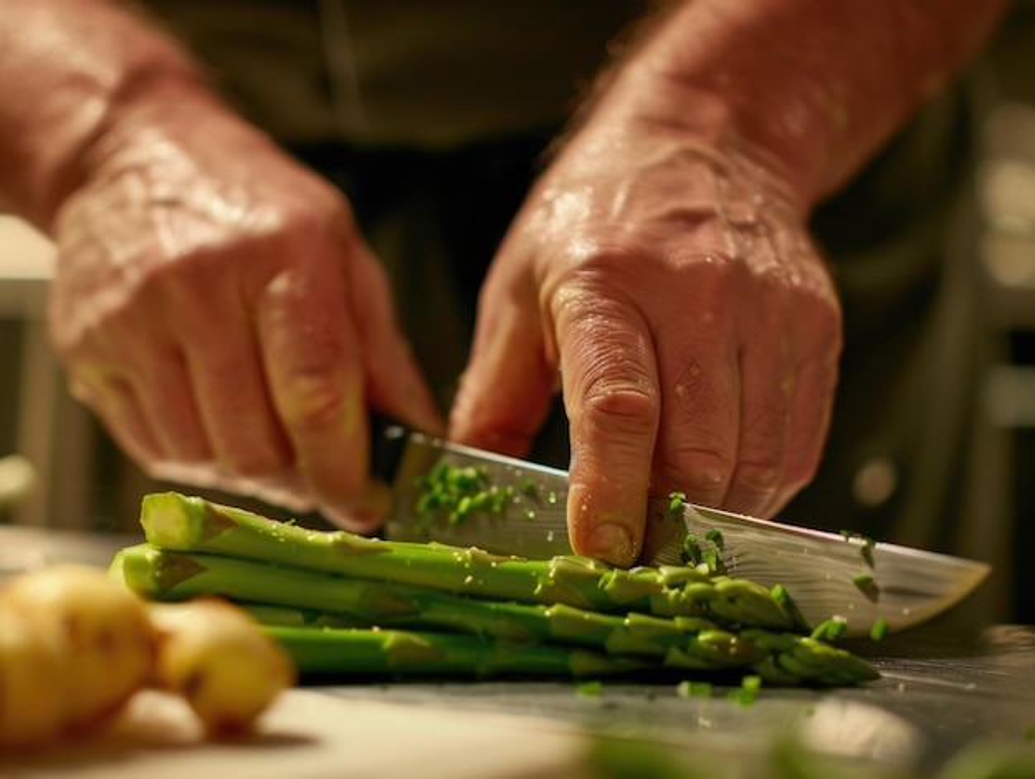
Of the potato located at column 219, row 662 and the asparagus spear located at column 470, row 617, the one in front from the camera's view is the potato.
The estimated length of the asparagus spear located at column 470, row 617 is 7.9 in.
Seen from the camera, the knife lies at a depth of 20.7 in.
